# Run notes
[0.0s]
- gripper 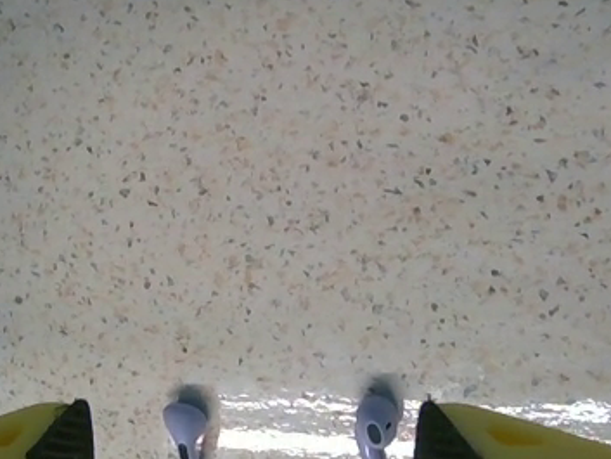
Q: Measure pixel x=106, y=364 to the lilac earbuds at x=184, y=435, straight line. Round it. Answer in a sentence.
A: The Euclidean distance from pixel x=106, y=364 to the lilac earbuds at x=184, y=435 measures 4 centimeters.
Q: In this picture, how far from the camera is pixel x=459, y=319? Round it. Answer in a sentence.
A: The photo places pixel x=459, y=319 at a depth of 21 centimeters.
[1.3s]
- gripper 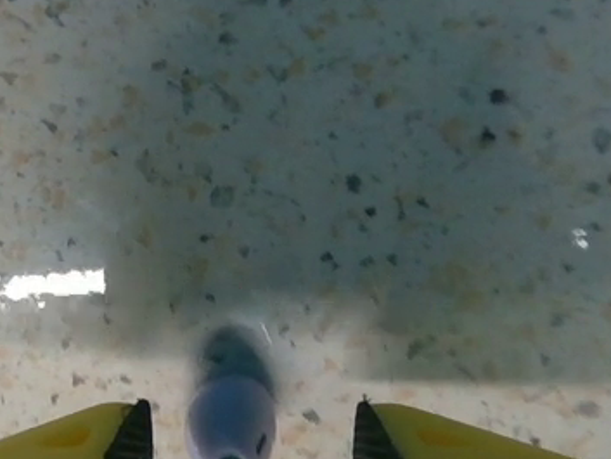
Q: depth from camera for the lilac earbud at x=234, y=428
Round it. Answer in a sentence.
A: Along the camera's viewing axis, the lilac earbud at x=234, y=428 is 10 centimeters out.
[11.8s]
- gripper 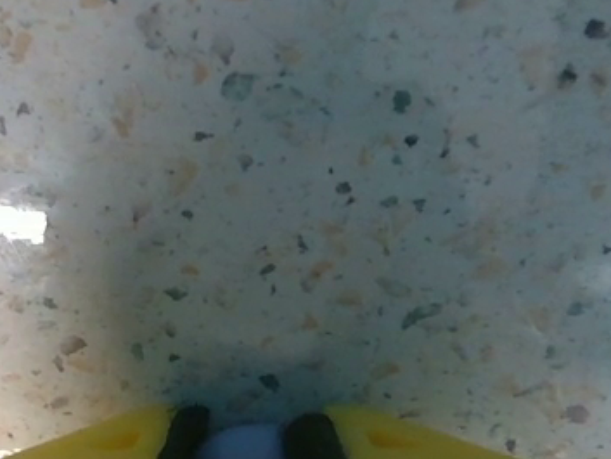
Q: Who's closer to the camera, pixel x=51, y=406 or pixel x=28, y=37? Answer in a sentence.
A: Out of pixel x=51, y=406 and pixel x=28, y=37, closest to the camera is pixel x=28, y=37.
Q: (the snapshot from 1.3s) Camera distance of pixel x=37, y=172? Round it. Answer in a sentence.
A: The z-distance from the camera to pixel x=37, y=172 is 9 centimeters.
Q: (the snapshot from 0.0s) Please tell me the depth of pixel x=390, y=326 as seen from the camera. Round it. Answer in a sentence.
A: The camera depth at pixel x=390, y=326 is 22 centimeters.
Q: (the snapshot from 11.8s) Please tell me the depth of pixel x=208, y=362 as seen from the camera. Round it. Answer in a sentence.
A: The z-distance from the camera to pixel x=208, y=362 is 9 centimeters.
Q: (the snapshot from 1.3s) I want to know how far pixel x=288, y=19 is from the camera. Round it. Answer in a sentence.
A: The camera sees pixel x=288, y=19 at a depth of 8 centimeters.
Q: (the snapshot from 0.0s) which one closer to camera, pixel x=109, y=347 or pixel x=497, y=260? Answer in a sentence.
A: Between pixel x=109, y=347 and pixel x=497, y=260, the lens is nearest to pixel x=497, y=260.
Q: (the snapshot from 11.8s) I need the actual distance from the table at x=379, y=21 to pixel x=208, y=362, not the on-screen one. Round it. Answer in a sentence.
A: As the crow flies, the table at x=379, y=21 to pixel x=208, y=362 is 5 centimeters.
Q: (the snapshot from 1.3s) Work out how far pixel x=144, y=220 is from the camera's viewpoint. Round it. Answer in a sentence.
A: Pixel x=144, y=220 appears at a camera distance of 9 centimeters.
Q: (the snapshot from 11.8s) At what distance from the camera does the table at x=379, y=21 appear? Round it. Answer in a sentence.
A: The table at x=379, y=21 appears at a camera distance of 7 centimeters.
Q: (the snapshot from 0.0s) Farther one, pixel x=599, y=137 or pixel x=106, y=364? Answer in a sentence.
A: Of pixel x=599, y=137 and pixel x=106, y=364, the more distant from the viewpoint is pixel x=106, y=364.
